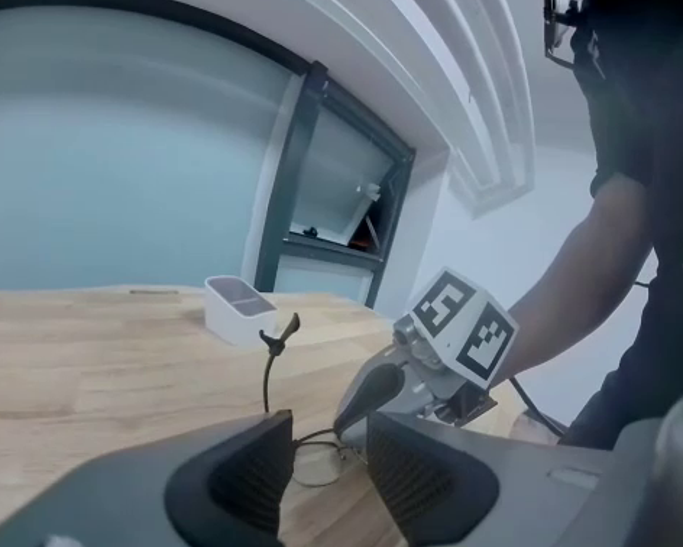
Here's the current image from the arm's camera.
Estimate the distance from the camera to pixel 196,356.
26.4 centimetres.
Which one is more in the foreground, pixel 521,342 or pixel 398,164?
Pixel 521,342.
Camera distance of pixel 342,274?
151.5 centimetres.
camera distance: pixel 391,356 less than pixel 301,382?
Yes.
From where this photo was taken, how far away is pixel 206,387?
21.4 centimetres.
Length of the straight line joining pixel 391,356 and pixel 196,356?
27.3 centimetres.
Work out how far pixel 398,164 is from pixel 301,382.
175.7 centimetres.
